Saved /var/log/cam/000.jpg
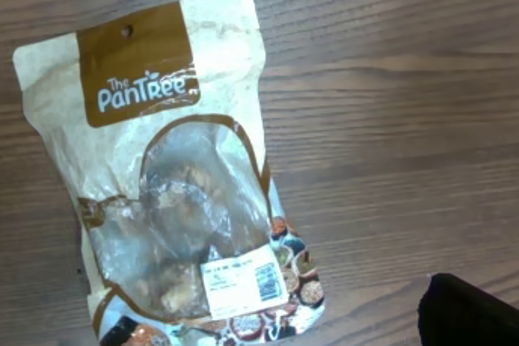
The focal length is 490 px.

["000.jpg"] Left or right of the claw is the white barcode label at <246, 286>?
Right.
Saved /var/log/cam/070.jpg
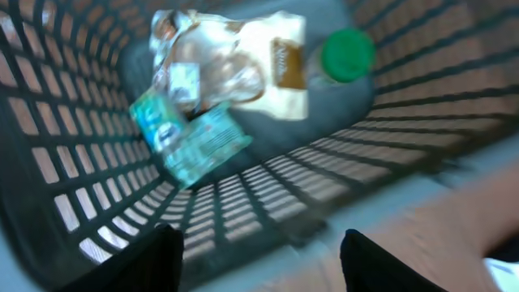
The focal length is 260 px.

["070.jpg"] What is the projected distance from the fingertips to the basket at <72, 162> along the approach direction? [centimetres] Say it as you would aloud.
Ten centimetres.
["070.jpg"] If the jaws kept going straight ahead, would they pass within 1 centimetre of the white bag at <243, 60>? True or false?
False.
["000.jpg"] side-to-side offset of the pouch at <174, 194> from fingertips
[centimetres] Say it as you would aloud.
Left: one centimetre.
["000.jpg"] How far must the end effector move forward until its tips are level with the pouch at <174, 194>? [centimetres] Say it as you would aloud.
Eighteen centimetres.
